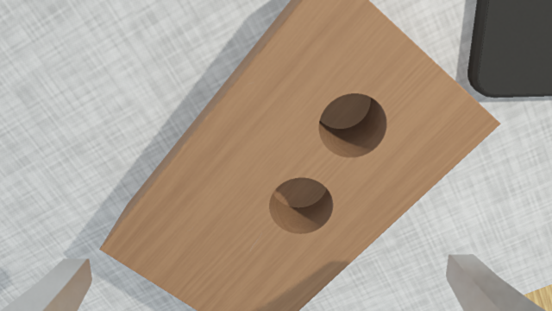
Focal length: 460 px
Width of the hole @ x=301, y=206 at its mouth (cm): 2.5
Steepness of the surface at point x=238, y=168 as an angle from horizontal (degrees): 0
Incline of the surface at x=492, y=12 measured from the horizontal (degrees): 1
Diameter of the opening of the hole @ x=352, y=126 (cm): 2.4
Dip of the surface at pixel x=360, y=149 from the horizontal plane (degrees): 90
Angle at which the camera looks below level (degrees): 67
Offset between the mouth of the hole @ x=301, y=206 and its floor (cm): 2.1
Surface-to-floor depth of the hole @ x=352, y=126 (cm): 3.1
